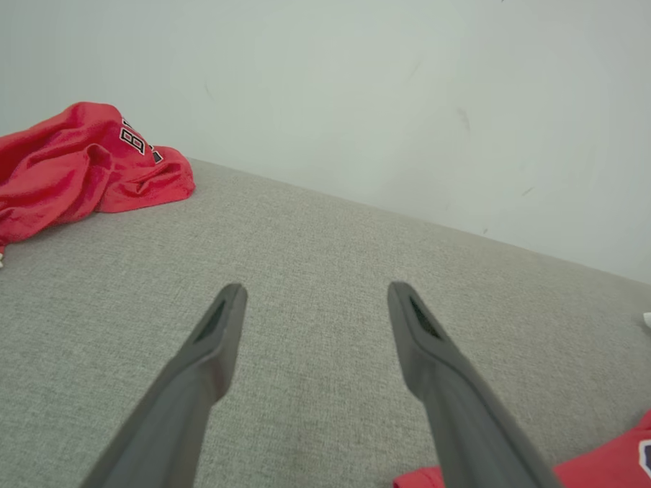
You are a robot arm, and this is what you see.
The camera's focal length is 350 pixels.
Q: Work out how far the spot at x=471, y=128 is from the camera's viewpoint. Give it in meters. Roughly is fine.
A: Around 0.58 m
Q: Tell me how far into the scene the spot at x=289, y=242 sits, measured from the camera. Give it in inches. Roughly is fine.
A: Around 11 in
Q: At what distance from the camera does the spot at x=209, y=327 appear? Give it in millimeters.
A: Around 85 mm
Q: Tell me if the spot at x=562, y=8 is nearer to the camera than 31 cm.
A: No
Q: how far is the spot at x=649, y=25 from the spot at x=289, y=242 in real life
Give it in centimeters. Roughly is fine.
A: Around 61 cm
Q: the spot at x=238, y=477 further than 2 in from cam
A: Yes
